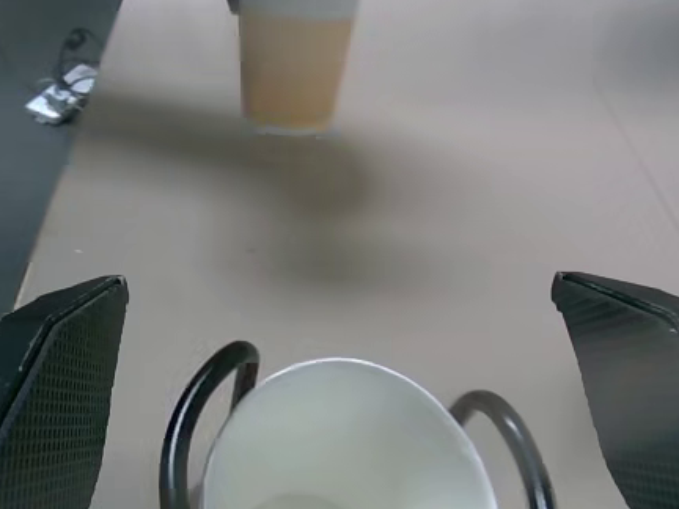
### Measured from the camera, is the spot at pixel (99,387) farther than the seated cup at pixel (338,490)?
No.

### The spot at pixel (643,267) or the spot at pixel (602,106), which one's closer?
Out of the spot at pixel (602,106) and the spot at pixel (643,267), closest to the camera is the spot at pixel (643,267).

### Does the spot at pixel (668,322) appear closer to the camera than the spot at pixel (148,167) in this picture?
Yes.

### What depth would a depth sensor at the camera report for the spot at pixel (36,305)?
The spot at pixel (36,305) has a depth from the camera of 7.9 cm.

